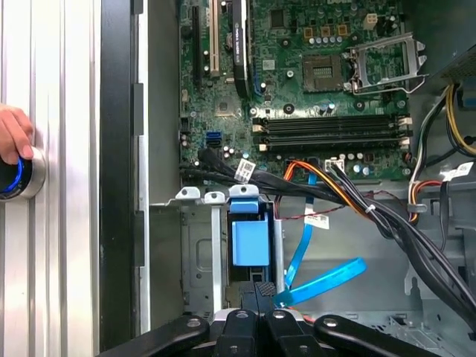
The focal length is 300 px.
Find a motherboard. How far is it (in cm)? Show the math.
Position in the image: (285, 83)
Edge pixels: (181, 90), (407, 90)
Size in the image = 407 - 181 = 226 px
True size ≈ 23.6 cm
Depth = focal length · true size / size in the image = 300 · 23.6 / 226 = 31.3 cm
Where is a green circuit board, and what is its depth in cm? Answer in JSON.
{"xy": [283, 25], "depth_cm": 32.7}
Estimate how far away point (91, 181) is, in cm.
35.4
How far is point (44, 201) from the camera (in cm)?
35.7
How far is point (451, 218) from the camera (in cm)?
24.2
